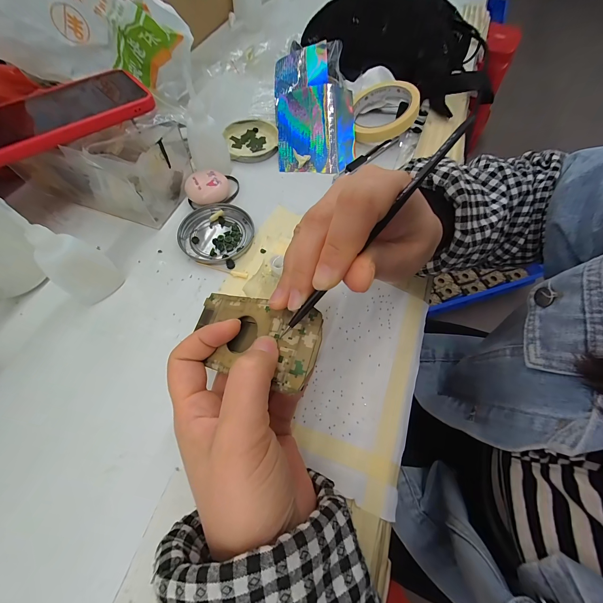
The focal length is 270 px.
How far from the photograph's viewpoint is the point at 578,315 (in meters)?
0.195

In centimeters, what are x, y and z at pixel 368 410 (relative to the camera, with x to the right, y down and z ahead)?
(5.5, 9.0, 22.4)

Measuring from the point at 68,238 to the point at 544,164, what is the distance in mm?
440

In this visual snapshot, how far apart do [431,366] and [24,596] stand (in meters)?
0.456

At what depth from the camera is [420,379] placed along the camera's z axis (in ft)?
1.344

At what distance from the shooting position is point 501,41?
1.329m

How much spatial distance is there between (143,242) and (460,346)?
456mm

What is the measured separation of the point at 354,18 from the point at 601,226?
1.696 ft

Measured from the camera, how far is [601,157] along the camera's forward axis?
0.728 feet

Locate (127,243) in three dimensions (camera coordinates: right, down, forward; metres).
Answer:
(-0.188, -0.063, 0.296)

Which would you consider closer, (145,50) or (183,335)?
(183,335)

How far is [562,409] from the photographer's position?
20.0 centimetres

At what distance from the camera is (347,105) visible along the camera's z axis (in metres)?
0.377

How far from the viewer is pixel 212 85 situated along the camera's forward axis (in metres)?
0.452

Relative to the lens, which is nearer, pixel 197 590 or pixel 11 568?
pixel 197 590

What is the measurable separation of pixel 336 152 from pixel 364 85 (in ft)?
0.485

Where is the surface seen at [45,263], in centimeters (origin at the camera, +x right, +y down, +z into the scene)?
(-20.2, -3.0, 21.6)

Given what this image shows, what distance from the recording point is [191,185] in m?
0.308

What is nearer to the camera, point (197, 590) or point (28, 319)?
point (197, 590)

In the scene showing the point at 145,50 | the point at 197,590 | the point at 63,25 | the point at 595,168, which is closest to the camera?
the point at 197,590

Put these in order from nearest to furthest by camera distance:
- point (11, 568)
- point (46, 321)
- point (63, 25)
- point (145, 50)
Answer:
point (11, 568)
point (46, 321)
point (63, 25)
point (145, 50)

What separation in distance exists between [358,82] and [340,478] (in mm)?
506

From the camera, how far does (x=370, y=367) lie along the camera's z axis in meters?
0.241
